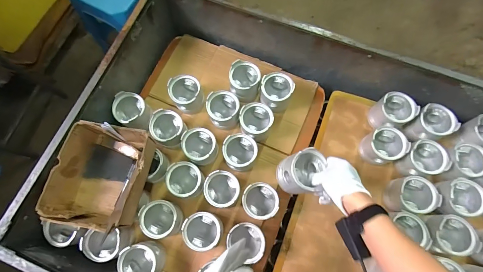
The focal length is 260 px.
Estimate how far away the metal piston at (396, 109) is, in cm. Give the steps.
Endpoints: (368, 111), (420, 111)
Actual size: about 13.6 cm
Apparent size = 420 - 368 = 52 px
Depth = focal length * actual size / apparent size = 260 * 13.6 / 52 = 68.0 cm
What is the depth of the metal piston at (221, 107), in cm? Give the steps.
Endpoints: (222, 90), (222, 129)
Actual size: about 10.6 cm
Apparent size = 129 - 90 = 39 px
Depth = focal length * actual size / apparent size = 260 * 10.6 / 39 = 70.7 cm
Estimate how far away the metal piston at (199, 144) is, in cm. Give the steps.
Endpoints: (199, 127), (199, 165)
Actual size: about 9.9 cm
Apparent size = 165 - 127 = 38 px
Depth = focal length * actual size / apparent size = 260 * 9.9 / 38 = 67.7 cm
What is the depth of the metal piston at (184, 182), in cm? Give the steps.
Endpoints: (164, 179), (204, 179)
Actual size: about 9.8 cm
Apparent size = 204 - 164 = 40 px
Depth = focal length * actual size / apparent size = 260 * 9.8 / 40 = 63.7 cm
